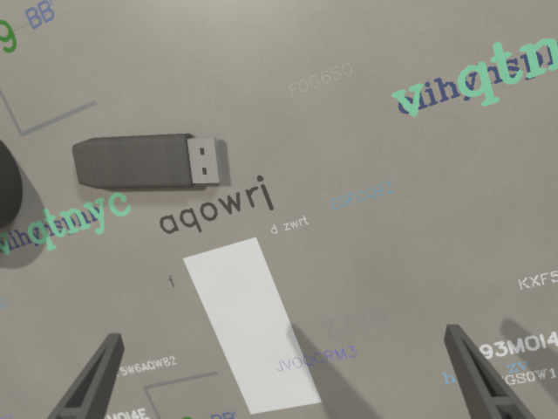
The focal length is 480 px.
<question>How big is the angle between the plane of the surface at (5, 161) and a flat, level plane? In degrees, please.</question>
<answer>approx. 90 deg</answer>
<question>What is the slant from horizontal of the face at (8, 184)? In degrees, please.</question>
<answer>approx. 90 deg</answer>
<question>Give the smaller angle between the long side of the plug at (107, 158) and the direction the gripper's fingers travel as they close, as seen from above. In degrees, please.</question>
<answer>approx. 3 deg</answer>
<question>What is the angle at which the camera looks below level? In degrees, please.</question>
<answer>approx. 68 deg</answer>
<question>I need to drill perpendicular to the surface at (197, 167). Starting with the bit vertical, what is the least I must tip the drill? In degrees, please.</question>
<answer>approx. 0 deg</answer>
